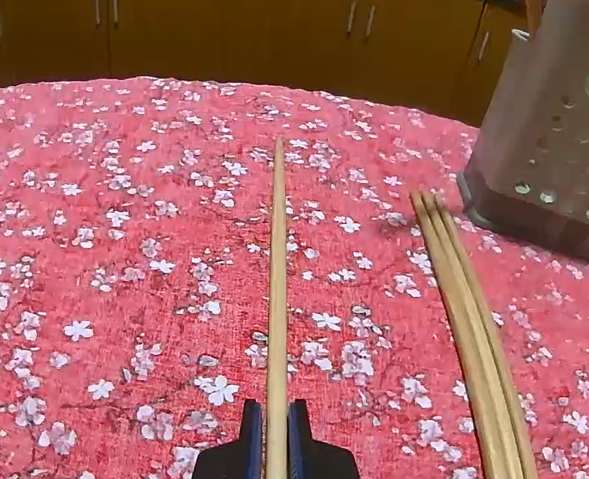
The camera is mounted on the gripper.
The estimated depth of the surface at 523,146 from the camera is 191 millimetres.
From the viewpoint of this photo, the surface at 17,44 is 1086 millimetres away.
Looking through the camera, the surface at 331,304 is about 164 millimetres away.
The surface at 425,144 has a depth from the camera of 287 millimetres.
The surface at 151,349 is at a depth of 136 millimetres.
